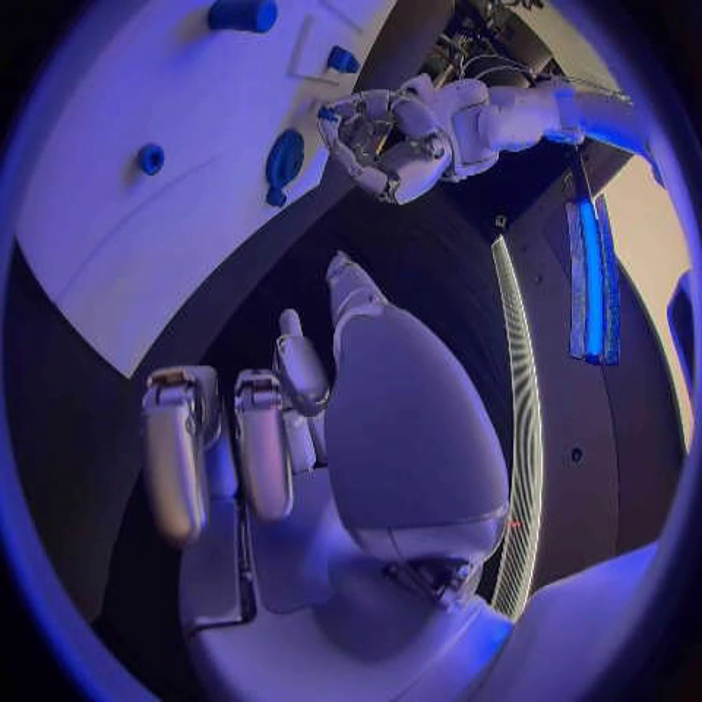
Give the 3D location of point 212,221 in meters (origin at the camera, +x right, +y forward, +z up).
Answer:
(-0.130, 0.151, 0.101)

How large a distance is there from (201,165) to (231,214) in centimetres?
7.3

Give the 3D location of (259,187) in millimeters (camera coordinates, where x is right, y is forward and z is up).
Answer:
(-101, 188, 153)

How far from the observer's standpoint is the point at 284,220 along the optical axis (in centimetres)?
31.2

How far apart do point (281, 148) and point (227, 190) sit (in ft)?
0.24

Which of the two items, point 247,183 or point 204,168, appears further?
point 247,183

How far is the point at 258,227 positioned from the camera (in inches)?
9.36

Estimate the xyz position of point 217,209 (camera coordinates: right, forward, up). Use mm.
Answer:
(-124, 148, 109)

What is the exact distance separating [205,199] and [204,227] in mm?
24

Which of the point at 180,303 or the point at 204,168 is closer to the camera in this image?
the point at 204,168

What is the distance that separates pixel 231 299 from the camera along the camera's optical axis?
28.7cm

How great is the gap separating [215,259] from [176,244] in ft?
0.22

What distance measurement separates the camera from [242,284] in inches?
11.75

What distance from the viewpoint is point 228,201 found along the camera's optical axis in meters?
0.16

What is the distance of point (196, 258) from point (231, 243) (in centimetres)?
5.6

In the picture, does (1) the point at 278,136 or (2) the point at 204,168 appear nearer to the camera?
(2) the point at 204,168

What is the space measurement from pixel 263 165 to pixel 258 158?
1.6 centimetres

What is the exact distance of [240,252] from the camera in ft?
0.80

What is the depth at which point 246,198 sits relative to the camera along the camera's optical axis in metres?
0.18

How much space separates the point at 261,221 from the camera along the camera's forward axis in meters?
0.23

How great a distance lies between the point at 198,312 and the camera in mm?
213
